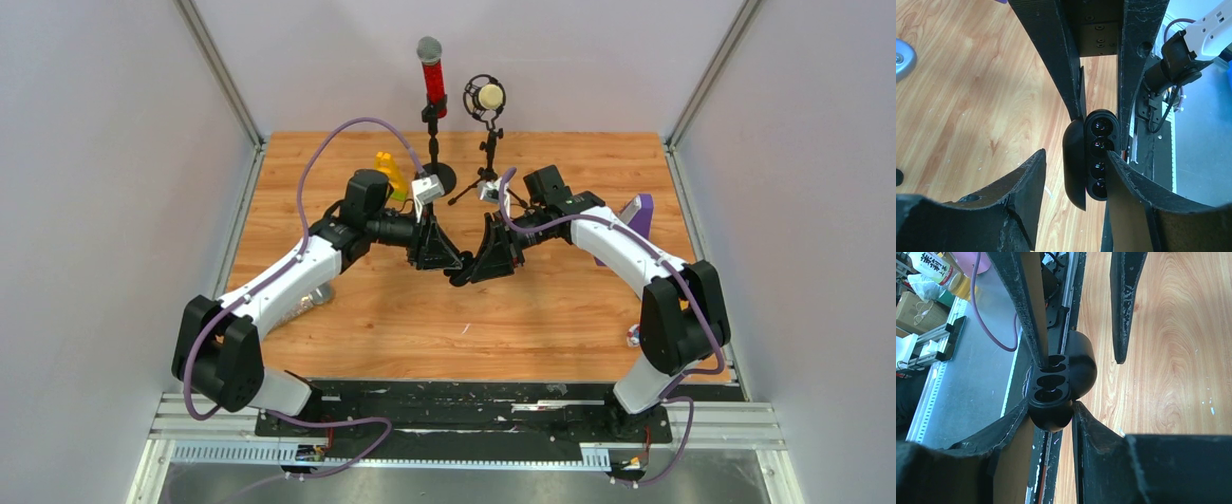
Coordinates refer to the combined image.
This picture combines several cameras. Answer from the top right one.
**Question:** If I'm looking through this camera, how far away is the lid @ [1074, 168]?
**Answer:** 5.6 in.

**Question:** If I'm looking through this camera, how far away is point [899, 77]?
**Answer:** 12.0 in.

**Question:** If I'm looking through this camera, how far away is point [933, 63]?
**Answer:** 13.5 in.

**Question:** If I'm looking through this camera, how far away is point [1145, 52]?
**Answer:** 4.9 in.

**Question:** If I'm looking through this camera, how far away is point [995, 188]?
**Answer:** 3.4 in.

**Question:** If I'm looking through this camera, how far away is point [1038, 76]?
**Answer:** 16.2 in.

